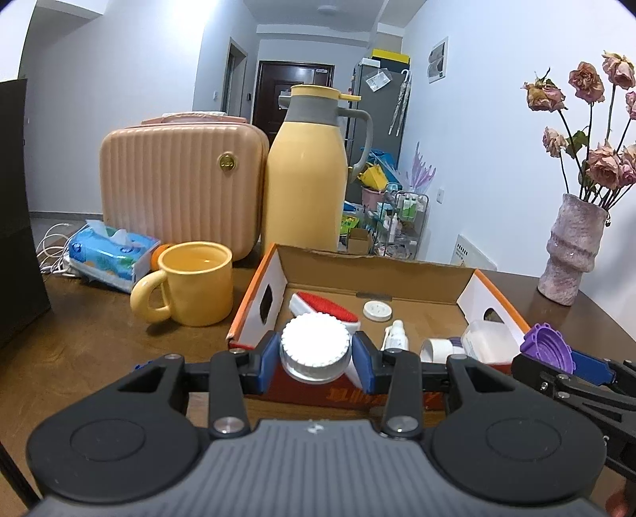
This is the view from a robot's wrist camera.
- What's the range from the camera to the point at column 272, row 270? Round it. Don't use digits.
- Thirty-nine centimetres
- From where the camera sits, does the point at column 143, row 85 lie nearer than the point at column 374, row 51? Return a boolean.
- True
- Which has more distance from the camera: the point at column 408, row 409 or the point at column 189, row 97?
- The point at column 189, row 97
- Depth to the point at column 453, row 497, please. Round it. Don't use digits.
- Four centimetres
